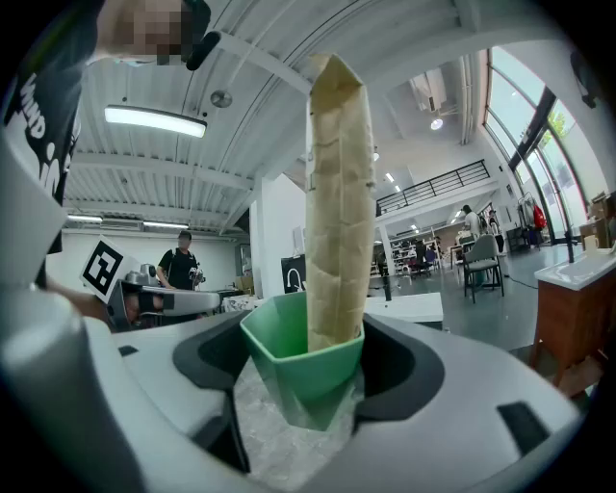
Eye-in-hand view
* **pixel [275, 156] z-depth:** 1.9 metres
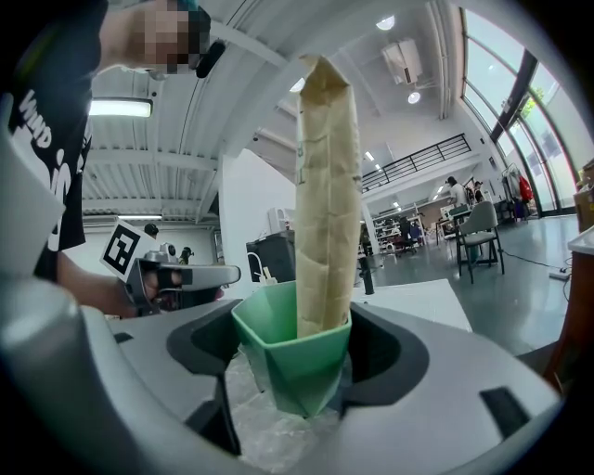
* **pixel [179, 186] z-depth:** 2.4 metres
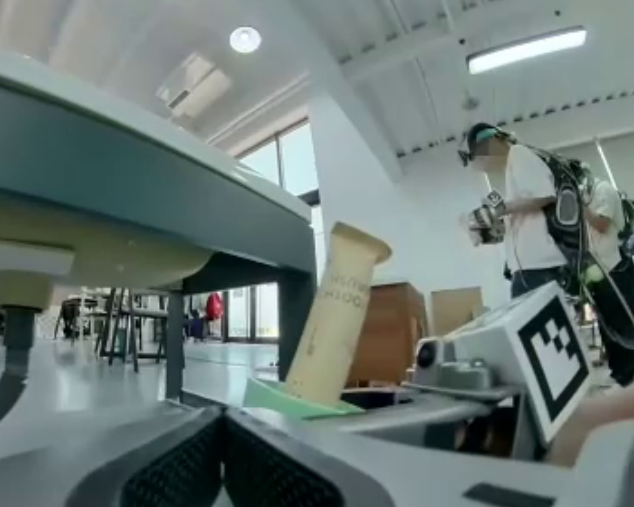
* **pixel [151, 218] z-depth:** 0.2 metres
